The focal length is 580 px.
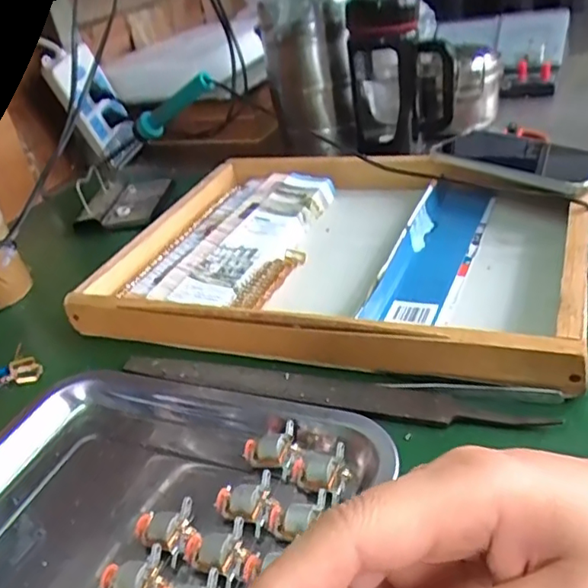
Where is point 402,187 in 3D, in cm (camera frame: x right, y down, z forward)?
(11.6, -11.4, 61.7)

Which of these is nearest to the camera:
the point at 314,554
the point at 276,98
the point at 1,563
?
the point at 314,554

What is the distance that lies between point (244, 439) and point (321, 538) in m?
0.233

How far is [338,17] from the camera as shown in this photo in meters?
0.767

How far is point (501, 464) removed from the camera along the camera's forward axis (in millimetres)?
152

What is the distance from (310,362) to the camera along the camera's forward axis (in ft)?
1.364

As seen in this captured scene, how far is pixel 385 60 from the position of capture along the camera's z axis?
73.4cm

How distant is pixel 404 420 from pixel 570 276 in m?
0.152

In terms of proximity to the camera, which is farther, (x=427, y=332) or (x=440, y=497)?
(x=427, y=332)

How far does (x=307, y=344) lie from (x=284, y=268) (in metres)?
0.125

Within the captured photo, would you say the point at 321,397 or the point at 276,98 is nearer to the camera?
the point at 321,397

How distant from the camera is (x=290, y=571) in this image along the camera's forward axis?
135mm

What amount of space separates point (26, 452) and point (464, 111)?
67.3 cm

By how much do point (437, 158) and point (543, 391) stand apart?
31.1cm

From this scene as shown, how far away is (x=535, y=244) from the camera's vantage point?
19.74 inches

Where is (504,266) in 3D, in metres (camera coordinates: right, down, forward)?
(0.177, -0.023, 0.486)

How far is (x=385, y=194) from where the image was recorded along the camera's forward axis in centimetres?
63.3

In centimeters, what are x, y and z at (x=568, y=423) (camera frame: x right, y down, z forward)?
(15.6, 7.4, 32.9)

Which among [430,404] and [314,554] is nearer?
[314,554]

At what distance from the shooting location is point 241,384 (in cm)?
41.0

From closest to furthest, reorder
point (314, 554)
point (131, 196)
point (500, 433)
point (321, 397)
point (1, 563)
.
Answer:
point (314, 554)
point (500, 433)
point (321, 397)
point (1, 563)
point (131, 196)

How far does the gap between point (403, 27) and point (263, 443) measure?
0.594 meters

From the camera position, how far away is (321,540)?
0.138 m
